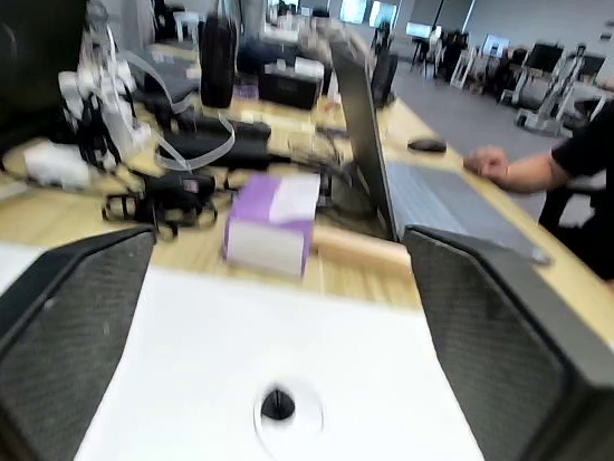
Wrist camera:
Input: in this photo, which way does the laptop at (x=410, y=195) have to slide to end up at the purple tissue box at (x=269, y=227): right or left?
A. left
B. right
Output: A. left
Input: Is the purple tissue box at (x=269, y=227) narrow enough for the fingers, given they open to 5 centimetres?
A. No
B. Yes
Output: A. No
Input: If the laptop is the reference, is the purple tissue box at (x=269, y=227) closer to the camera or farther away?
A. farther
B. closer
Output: B. closer
